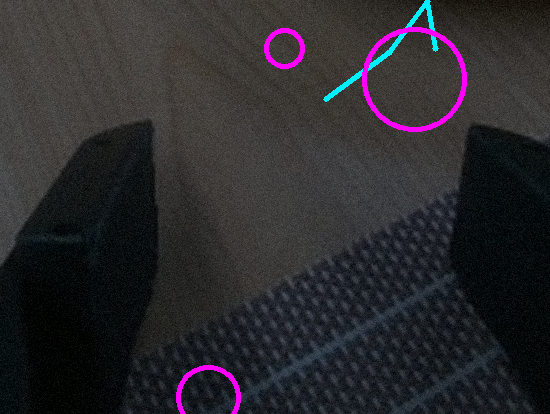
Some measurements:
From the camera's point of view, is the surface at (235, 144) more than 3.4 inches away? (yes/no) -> Yes
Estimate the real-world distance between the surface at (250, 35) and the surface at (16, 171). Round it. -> 2 inches
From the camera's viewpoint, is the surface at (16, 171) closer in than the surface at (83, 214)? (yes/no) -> No
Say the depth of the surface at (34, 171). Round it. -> 4 inches
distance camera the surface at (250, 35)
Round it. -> 5 inches
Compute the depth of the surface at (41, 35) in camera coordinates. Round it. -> 5 inches
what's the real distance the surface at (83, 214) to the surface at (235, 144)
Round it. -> 2 inches
